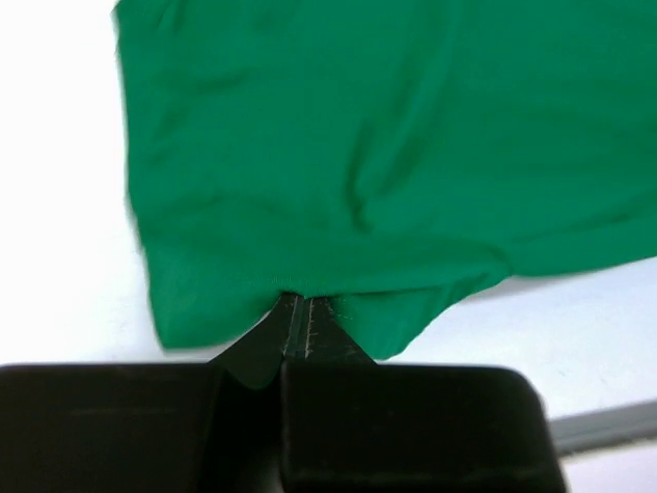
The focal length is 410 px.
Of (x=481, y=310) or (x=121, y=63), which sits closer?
(x=121, y=63)

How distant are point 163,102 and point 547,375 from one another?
0.334 meters

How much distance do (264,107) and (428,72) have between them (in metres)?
0.107

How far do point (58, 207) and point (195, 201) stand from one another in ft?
0.270

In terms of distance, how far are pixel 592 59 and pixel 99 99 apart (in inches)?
12.91

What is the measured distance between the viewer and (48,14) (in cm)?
23.2

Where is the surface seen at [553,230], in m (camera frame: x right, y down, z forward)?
(0.153, -0.011, 0.277)

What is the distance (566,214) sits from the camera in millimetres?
277

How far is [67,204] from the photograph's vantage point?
0.790ft

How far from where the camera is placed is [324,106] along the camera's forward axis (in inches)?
9.97

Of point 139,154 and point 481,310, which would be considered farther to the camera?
point 481,310

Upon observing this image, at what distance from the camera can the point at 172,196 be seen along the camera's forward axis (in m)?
0.242

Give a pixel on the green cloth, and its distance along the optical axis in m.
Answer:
[391,153], 0.257 m

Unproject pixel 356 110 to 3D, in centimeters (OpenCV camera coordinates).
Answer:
(1.8, -8.5, 25.6)

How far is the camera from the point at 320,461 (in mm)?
30

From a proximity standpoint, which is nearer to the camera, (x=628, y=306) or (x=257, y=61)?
(x=257, y=61)

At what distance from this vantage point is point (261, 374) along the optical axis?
7.2cm

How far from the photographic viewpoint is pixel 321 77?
9.97 inches
